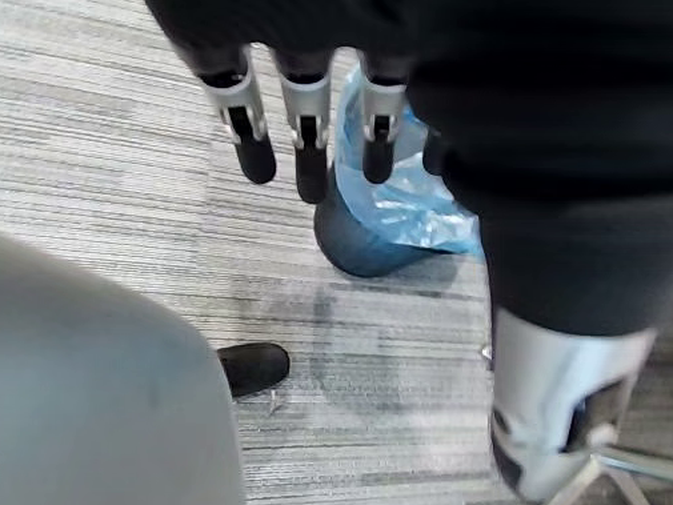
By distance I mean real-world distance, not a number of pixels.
Between the spot at (151,317) and the spot at (299,221), what's the distance? Reply in plain English. Answer: A straight line from the spot at (151,317) to the spot at (299,221) would be 48.0 cm long.
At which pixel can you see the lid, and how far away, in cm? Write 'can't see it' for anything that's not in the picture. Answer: can't see it
How far does the camera sit from the spot at (424,497)? Reply in plain English. Answer: The spot at (424,497) is at a depth of 55.1 cm.
I want to know how far the spot at (356,301) is from the bin @ (377,207). Reply in plain English. Write 'can't see it' for anything that's not in the picture. Answer: The distance from the spot at (356,301) to the bin @ (377,207) is 28.9 cm.
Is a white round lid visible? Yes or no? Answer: No
